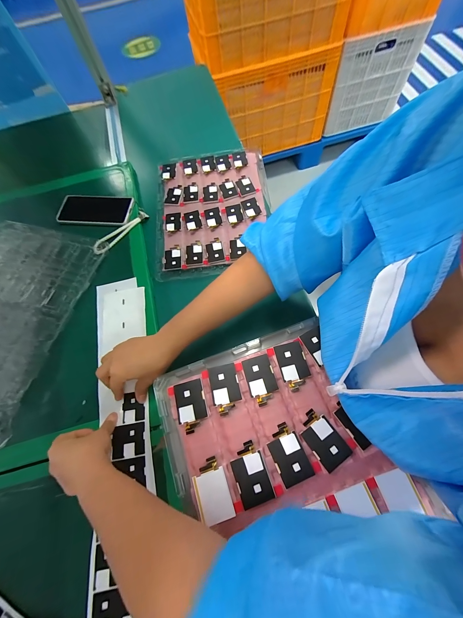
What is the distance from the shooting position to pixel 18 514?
321 millimetres

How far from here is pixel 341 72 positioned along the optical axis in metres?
1.242

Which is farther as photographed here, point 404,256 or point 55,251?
point 55,251

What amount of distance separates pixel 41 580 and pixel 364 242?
1.869 feet

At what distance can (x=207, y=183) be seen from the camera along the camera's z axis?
56.2cm

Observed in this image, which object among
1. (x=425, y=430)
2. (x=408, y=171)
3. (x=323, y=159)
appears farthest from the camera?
(x=323, y=159)

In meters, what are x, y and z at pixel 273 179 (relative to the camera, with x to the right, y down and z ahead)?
(0.284, -0.839, 1.594)

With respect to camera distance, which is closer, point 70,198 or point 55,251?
point 55,251

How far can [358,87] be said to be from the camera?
51.82 inches

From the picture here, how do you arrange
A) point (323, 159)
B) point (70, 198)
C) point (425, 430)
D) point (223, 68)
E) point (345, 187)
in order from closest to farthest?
point (425, 430), point (345, 187), point (70, 198), point (223, 68), point (323, 159)

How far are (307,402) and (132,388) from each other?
281mm

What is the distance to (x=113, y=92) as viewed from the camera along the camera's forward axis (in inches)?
28.50

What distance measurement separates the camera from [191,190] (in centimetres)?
55.6

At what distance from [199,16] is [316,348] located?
1.299m

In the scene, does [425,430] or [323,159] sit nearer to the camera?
[425,430]

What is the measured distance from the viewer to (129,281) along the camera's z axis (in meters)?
0.468

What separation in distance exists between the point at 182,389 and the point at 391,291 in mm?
238

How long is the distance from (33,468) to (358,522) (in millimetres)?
451

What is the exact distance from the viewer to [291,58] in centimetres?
114.0

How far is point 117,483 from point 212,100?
3.668ft

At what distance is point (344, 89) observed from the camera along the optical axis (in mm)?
1303

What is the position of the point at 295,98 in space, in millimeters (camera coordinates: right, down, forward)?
(333, -1060, 1262)

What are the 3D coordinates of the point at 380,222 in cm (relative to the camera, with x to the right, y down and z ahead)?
(12.1, -6.7, 18.7)
